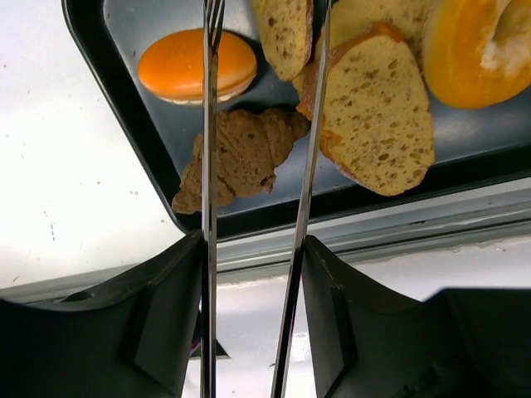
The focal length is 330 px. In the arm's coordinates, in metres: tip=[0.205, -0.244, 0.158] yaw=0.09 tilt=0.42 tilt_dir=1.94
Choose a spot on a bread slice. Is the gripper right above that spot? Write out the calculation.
Bread slice: at (284, 21)
Spot straight below the gripper: (276, 156)
Gap right in the picture ~ 0.005 m
Gap up in the picture ~ 0.090 m
Picture right, in the arm's axes = (cos(yaw), sin(yaw)) = (cos(0.09), sin(0.09)) = (0.996, 0.090)
Picture up, in the arm's axes = (-sin(yaw), cos(yaw)) = (-0.090, 0.996)
Move = gap right * picture right + gap up * picture up = 0.005 * (0.996, 0.090) + 0.090 * (-0.090, 0.996) = (-0.003, 0.090) m
New position = tip + move = (0.205, -0.244) + (-0.003, 0.090) = (0.202, -0.154) m
Length of the move = sqrt((-0.003)**2 + 0.090**2) = 0.090 m
Lined up (within 0.02 m)? 0.090 >= 0.02, so no
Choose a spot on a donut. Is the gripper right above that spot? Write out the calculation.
Donut: at (476, 41)
Spot straight below the gripper: (276, 156)
Gap right in the picture ~ 0.109 m
Gap up in the picture ~ 0.082 m
Picture right, in the arm's axes = (cos(yaw), sin(yaw)) = (cos(0.09), sin(0.09)) = (0.996, 0.090)
Picture up, in the arm's axes = (-sin(yaw), cos(yaw)) = (-0.090, 0.996)
Move = gap right * picture right + gap up * picture up = 0.109 * (0.996, 0.090) + 0.082 * (-0.090, 0.996) = (0.101, 0.091) m
New position = tip + move = (0.205, -0.244) + (0.101, 0.091) = (0.306, -0.153) m
Length of the move = sqrt(0.101**2 + 0.091**2) = 0.136 m
Lined up (within 0.02 m)? 0.136 >= 0.02, so no
